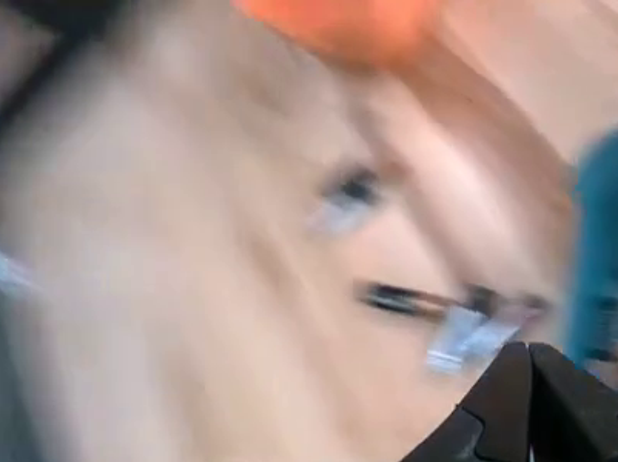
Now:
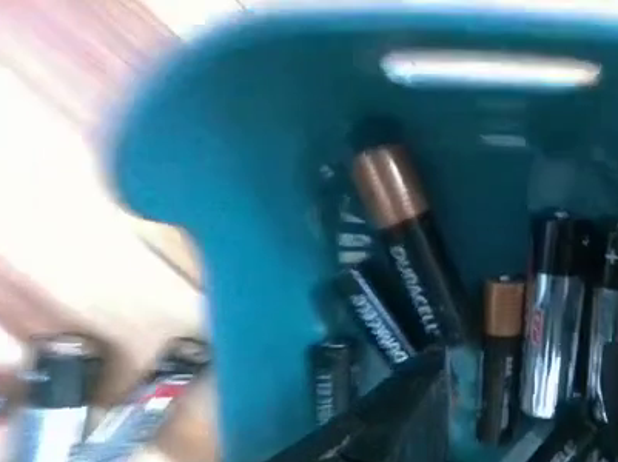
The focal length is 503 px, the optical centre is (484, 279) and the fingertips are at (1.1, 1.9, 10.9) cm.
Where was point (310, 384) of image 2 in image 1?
[597, 316]
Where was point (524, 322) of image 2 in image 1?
out of view
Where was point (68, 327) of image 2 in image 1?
[479, 278]
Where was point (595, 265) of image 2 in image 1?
out of view
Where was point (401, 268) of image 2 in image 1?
out of view
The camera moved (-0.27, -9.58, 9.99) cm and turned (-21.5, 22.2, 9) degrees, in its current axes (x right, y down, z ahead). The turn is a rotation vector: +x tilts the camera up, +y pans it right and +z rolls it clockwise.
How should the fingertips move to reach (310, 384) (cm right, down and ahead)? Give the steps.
Match in image 1: (597, 316)
Lens distortion: small
Without the rotation = (597, 316) rotated by (21.5, -22.2, -9) degrees = (387, 118)
Disparity in y = 118 - 384 = -266 px
Pixels from centre = 118 - 279 = -161 px
Depth = (focal length · move down - pixels from centre · move ahead) / disparity = (503 · (-9.58) - (-161) · 9.99) / (-266) = (-4818.74 - (-1608.39)) / (-266) = -3210.35 / (-266) = 12.1 cm
Right of the camera = (x - centre x) · depth / focal length = (310 - 484) · 12.1 / 503 = -4.2 cm
Down from the camera = (y - centre y) · depth / focal length = (384 - 279) · 12.1 / 503 = 2.5 cm
Offset = (right, down, depth) - fingertips = (-4.2, 2.5, 12.1) - (1.1, 1.9, 10.9) = (-5.3, 0.6, 1.2) cm
Would closing now pinch that exact spot? no
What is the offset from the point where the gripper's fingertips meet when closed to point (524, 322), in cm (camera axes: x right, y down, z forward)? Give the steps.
Match in image 1: out of view, so can't triangulate
Estimated depth ≈ 12.4 cm
Right of the camera = (x - centre x) · depth / focal length = (524 - 484) · 12.4 / 503 = 1.0 cm
Down from the camera = (y - centre y) · depth / focal length = (322 - 279) · 12.4 / 503 = 1.1 cm
Offset = (right, down, depth) - fingertips = (1.0, 1.1, 12.4) - (1.1, 1.9, 10.9) = (-0.1, -0.8, 1.5) cm
Would closing now pinch that exact spot? no
